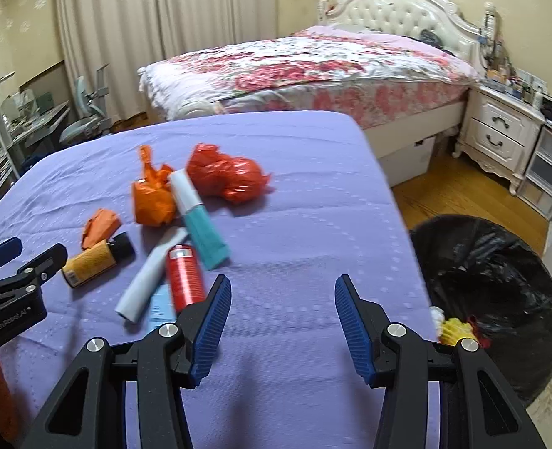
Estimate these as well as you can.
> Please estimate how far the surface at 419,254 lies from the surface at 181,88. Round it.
~64 centimetres.
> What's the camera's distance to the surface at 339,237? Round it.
~19 centimetres.
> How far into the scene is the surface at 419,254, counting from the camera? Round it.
~29 centimetres.
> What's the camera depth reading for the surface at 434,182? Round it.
~123 centimetres.
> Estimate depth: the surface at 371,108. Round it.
~79 centimetres.
